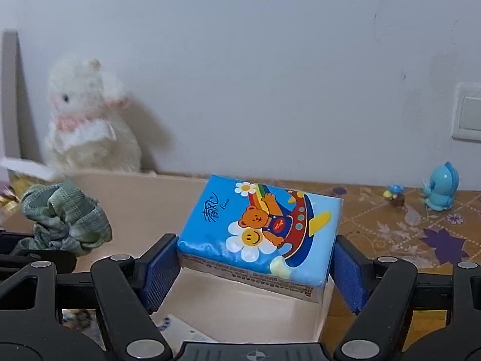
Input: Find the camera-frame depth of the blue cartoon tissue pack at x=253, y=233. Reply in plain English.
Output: Measured from the camera, the blue cartoon tissue pack at x=253, y=233 is 13.2 cm away.
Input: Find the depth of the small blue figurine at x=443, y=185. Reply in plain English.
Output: Measured from the camera, the small blue figurine at x=443, y=185 is 47.3 cm away.
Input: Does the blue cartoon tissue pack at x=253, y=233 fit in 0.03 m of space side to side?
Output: no
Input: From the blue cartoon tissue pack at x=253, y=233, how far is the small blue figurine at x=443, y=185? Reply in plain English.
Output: The distance of the blue cartoon tissue pack at x=253, y=233 from the small blue figurine at x=443, y=185 is about 43.4 cm.
